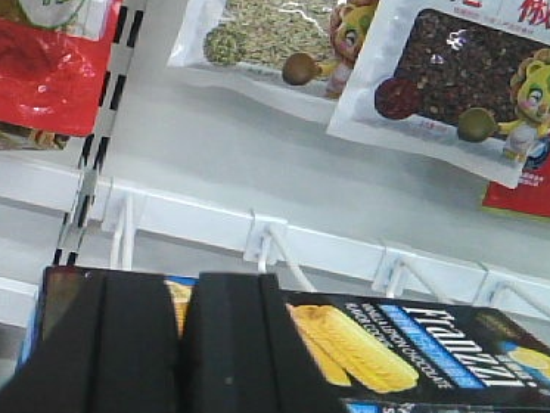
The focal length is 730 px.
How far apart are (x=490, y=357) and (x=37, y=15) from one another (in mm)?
281

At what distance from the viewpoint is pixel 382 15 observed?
44.5 centimetres

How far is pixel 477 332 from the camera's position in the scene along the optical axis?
0.968 feet

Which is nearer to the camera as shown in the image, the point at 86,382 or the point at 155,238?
the point at 86,382

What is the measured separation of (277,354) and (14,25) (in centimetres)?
34.0

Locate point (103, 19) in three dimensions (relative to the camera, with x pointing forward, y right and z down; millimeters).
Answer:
(401, -97, -106)

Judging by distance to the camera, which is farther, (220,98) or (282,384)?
(220,98)

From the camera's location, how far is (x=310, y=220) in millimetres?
575

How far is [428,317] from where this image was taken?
0.30 meters

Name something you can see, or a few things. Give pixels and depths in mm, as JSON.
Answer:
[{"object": "black snack box", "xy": [465, 387], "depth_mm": 248}]

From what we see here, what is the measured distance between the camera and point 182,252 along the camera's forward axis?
56.2 centimetres

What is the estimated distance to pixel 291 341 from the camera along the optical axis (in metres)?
0.10

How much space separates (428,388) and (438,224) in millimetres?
373

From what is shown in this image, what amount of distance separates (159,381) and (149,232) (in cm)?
43.7

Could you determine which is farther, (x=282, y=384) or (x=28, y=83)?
(x=28, y=83)

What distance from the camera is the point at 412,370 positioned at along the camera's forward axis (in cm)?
25.3

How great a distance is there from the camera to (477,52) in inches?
18.00

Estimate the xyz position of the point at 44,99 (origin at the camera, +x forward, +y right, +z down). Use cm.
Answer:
(40.3, -13.1, -6.1)
